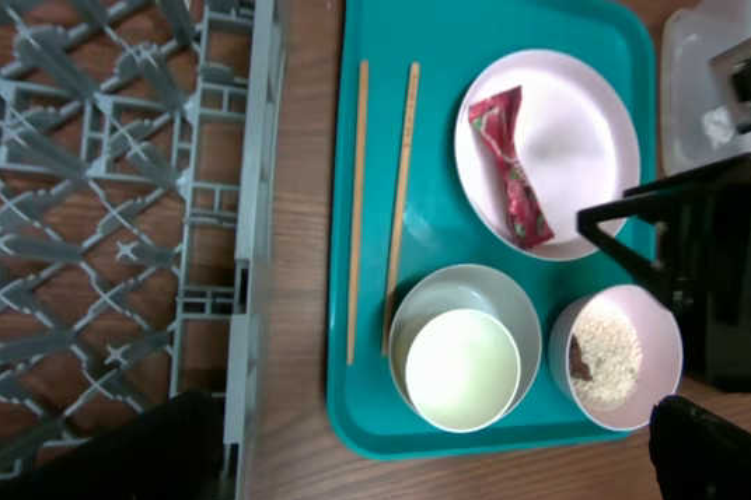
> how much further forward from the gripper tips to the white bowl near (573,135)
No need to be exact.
Depth-wise, along the approach, the white bowl near (573,135) lies in front of the fingers by 36 centimetres.
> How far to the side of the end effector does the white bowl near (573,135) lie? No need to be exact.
The side-to-side move that centers the gripper on the white bowl near (573,135) is 13 centimetres right.
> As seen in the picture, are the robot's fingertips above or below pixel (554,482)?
The robot's fingertips appear above pixel (554,482) in the picture.
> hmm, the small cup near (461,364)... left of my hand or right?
The small cup near (461,364) lies to the gripper's right.
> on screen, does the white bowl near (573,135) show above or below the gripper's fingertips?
In the frame, the white bowl near (573,135) is above the gripper's fingertips.
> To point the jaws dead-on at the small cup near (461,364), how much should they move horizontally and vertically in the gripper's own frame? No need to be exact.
To line the gripper up with the small cup near (461,364) in its own frame, it should move 2 centimetres right and 12 centimetres down.
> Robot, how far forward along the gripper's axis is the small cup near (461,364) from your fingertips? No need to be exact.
Along where the gripper points, the separation between its tips and the small cup near (461,364) is 16 centimetres.
